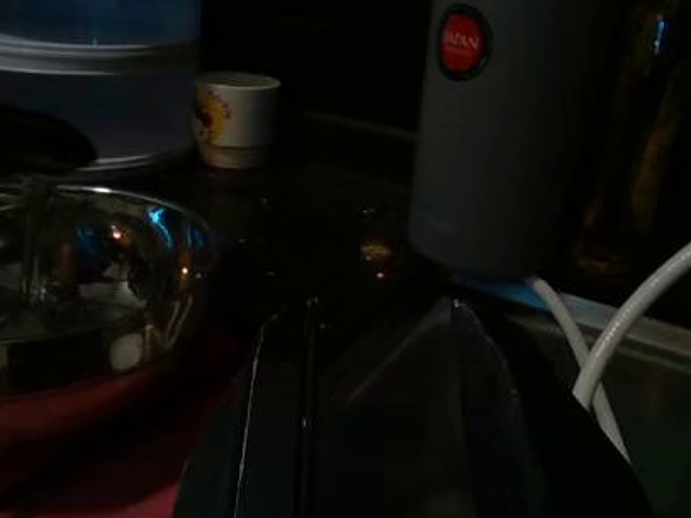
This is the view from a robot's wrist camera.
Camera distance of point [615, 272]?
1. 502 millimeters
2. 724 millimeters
1
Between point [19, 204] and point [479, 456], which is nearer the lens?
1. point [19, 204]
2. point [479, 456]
2
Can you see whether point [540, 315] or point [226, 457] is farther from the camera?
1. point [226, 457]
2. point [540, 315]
2
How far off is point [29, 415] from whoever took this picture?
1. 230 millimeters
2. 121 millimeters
1
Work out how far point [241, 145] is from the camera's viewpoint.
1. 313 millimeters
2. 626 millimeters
2
